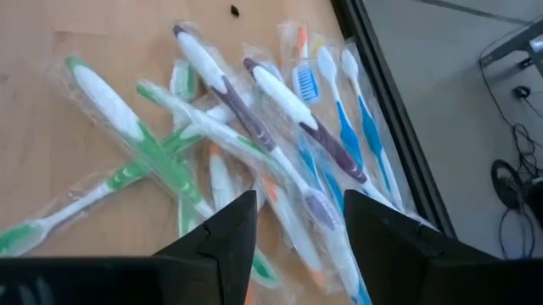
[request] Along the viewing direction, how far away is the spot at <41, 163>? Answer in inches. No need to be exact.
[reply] The spot at <41, 163> sits about 6 inches away.
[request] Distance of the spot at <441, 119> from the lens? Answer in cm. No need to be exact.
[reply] 166 centimeters.
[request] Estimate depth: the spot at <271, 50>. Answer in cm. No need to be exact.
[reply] Depth: 25 centimeters.
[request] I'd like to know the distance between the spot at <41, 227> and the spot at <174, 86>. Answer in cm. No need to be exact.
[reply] Around 11 centimeters.
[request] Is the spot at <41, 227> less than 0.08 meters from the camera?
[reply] no
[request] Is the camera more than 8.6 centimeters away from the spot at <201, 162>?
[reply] yes
